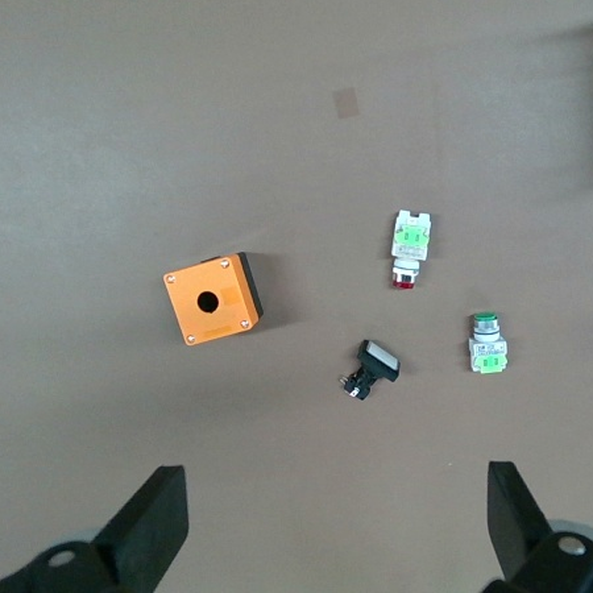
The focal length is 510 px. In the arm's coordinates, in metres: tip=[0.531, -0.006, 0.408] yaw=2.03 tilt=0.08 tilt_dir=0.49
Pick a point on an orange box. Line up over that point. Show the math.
Orange box: at (212, 293)
Going straight down, the gripper lands at: (363, 276)
Error right in the image ≈ -0.152 m
Error up in the image ≈ -0.006 m
Image right, in the arm's axes = (cos(yaw), sin(yaw)) = (cos(2.03), sin(2.03)) = (-0.443, 0.896)
Image up, in the arm's axes = (-sin(yaw), cos(yaw)) = (-0.896, -0.443)
Move = error right * image right + error up * image up = -0.152 * (-0.443, 0.896) + (-0.006) * (-0.896, -0.443) = (0.073, -0.134) m
Target = tip + move = (0.531, -0.006) + (0.073, -0.134) = (0.604, -0.140) m
Distance to move = sqrt(0.073^2 + (-0.134)^2) = 0.153 m
Lined up to begin with (within 0.02 m)? 0.153 >= 0.02, so no
